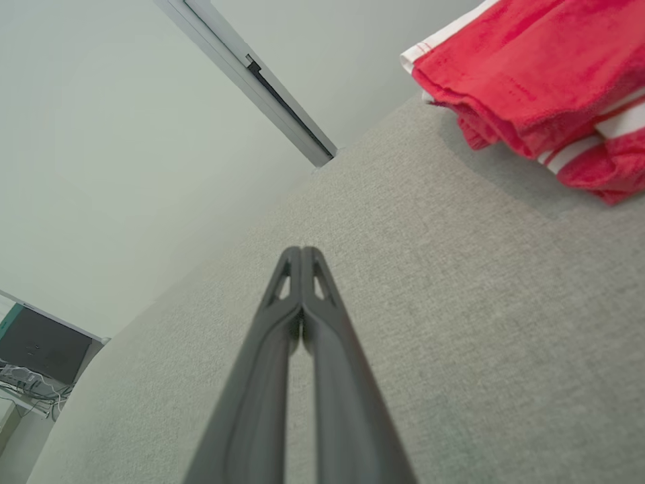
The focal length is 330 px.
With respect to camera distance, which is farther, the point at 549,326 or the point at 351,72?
the point at 351,72

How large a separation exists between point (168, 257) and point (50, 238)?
12.05 inches

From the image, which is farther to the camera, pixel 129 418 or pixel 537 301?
pixel 129 418

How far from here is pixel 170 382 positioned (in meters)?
0.33

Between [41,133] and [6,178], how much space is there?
17.4 cm

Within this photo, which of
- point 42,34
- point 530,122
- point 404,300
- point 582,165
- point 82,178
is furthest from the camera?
point 82,178

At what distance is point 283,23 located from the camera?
54.9cm

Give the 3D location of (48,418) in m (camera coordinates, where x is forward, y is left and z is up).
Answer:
(1.934, 1.726, -1.116)

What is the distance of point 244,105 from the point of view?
0.63 m

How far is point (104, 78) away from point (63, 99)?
0.10 metres

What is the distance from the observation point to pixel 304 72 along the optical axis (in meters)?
0.60

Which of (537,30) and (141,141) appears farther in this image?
(141,141)

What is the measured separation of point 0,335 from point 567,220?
2.45 metres

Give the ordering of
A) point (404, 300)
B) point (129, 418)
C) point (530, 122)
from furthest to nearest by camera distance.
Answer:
point (129, 418)
point (404, 300)
point (530, 122)

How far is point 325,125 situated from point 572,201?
1.824 feet

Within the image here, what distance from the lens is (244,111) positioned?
0.64m

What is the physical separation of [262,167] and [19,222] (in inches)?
25.45

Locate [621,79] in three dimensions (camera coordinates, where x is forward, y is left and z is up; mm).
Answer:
(131, -119, 65)

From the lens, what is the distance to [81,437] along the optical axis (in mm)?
407

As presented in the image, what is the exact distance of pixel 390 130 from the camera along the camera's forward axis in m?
0.36

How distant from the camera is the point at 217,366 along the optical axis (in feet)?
0.95

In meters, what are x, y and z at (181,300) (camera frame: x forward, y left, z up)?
(0.451, 0.197, -0.082)

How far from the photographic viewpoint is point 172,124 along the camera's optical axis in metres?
0.65
